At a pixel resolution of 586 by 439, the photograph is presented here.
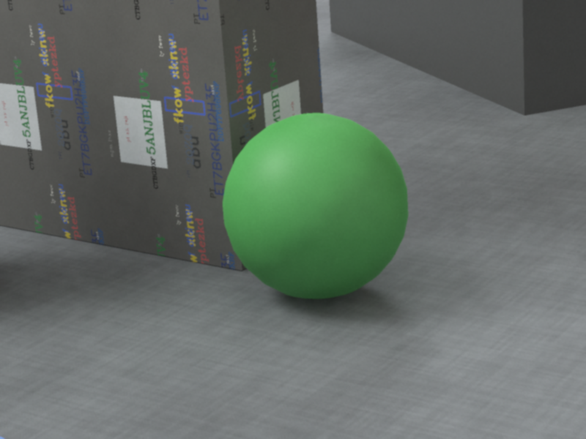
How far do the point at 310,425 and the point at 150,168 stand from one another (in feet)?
0.56

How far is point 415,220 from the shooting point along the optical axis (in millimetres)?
600

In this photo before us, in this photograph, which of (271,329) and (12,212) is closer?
(271,329)

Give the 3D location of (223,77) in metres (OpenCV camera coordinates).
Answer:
(-0.025, -0.052, 0.532)

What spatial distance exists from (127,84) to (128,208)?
0.172 feet

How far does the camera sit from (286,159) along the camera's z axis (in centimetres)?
49.3

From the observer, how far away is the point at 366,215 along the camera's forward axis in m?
0.49

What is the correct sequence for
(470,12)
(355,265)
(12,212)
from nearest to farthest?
(355,265)
(12,212)
(470,12)

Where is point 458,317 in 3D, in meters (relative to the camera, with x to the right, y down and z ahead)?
(0.057, 0.034, 0.501)

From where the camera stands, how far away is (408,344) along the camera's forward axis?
48.2cm

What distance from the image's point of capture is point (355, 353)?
0.48 meters

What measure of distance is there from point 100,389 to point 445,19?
40.6 centimetres

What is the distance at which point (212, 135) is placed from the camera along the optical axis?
544 millimetres

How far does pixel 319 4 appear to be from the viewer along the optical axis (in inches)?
42.14

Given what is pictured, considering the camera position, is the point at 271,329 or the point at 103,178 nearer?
the point at 271,329

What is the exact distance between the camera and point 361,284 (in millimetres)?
511

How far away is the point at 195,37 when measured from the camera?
534 millimetres

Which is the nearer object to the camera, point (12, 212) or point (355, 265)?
point (355, 265)

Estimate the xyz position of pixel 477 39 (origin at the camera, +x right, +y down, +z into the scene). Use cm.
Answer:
(9.9, -9.7, 77.4)

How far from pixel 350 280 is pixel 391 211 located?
0.092 feet

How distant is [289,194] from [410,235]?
0.11 meters

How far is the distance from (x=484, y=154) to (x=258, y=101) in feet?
0.55

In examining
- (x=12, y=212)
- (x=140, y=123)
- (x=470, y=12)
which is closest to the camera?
(x=140, y=123)
